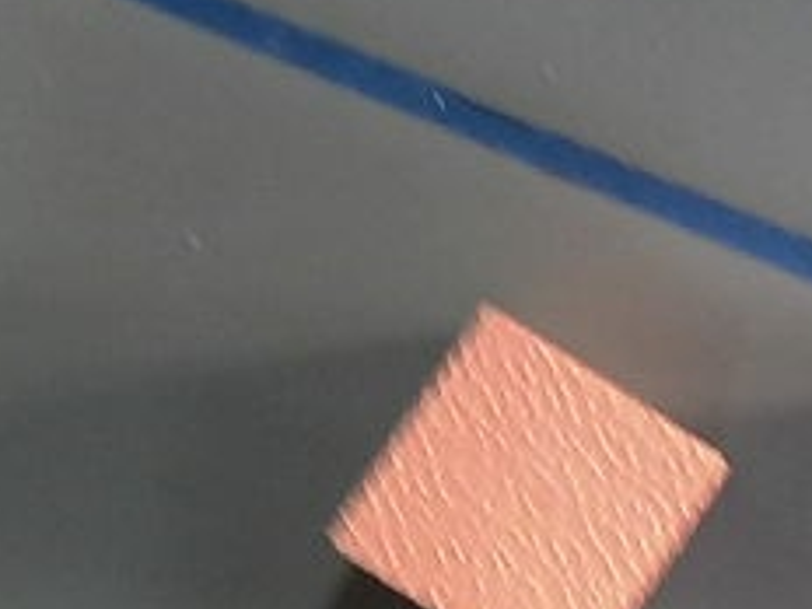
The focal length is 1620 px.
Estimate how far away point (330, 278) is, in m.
0.39
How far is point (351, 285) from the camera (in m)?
0.39
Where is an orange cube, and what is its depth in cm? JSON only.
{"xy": [530, 498], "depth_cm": 33.2}
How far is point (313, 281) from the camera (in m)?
0.39
